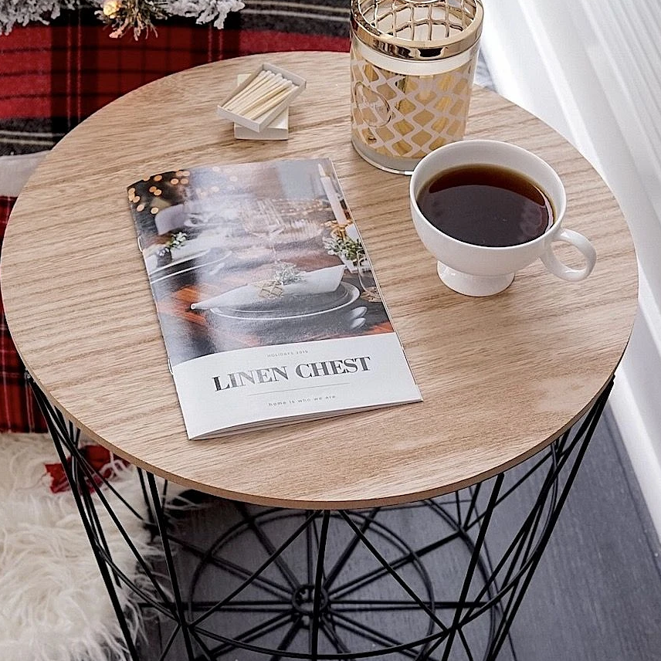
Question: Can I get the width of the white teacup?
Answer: 3.6 inches

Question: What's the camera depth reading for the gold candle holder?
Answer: 38.3 inches

